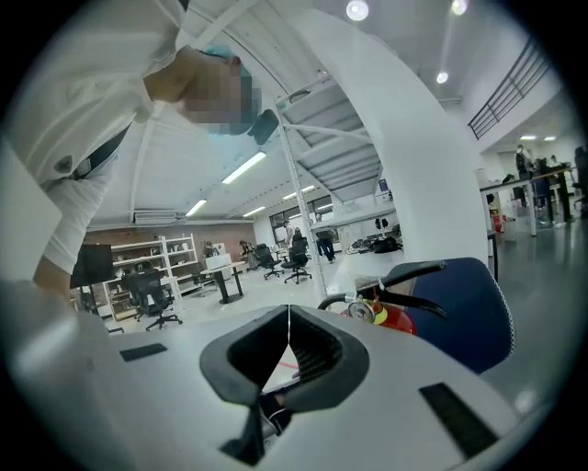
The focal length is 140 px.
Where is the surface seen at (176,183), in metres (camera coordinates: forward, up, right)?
(2.699, 1.318, -2.758)

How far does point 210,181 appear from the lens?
3160 millimetres

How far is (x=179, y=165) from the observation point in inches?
85.43

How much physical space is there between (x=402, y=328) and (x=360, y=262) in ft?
3.71

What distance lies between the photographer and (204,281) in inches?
154.90

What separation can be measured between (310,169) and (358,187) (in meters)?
0.95

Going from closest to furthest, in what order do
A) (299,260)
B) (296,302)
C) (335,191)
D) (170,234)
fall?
(335,191) < (296,302) < (299,260) < (170,234)

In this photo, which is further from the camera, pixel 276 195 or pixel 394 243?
pixel 276 195

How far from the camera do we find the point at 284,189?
469.9 cm

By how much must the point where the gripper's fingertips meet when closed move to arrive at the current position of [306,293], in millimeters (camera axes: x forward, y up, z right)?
(2277, -956, 295)

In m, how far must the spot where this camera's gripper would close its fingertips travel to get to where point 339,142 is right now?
0.84

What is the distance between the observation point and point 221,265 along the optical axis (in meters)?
2.73

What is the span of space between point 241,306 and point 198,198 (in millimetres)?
3438

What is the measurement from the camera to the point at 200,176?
9.153 ft

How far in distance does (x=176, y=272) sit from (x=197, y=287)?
2.864 feet

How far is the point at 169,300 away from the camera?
75.05 inches

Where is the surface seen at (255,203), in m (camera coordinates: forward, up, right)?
(4.893, 1.234, -1.254)

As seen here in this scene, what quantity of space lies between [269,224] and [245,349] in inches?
200.51

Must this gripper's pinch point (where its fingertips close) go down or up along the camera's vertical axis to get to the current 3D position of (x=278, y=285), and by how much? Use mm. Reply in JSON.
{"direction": "down", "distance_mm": 1086}

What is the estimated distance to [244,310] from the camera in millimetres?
2198

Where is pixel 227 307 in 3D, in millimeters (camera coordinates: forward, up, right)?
(2404, -1362, -1223)

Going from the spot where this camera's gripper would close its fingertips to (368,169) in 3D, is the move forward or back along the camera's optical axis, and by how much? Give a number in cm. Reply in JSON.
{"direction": "forward", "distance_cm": 99.5}

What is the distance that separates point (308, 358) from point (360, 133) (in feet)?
2.73

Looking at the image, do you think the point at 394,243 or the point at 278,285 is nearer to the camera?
the point at 394,243

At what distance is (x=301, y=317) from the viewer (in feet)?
0.29

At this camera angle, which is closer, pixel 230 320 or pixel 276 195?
pixel 230 320

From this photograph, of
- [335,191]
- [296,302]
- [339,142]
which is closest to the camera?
[339,142]
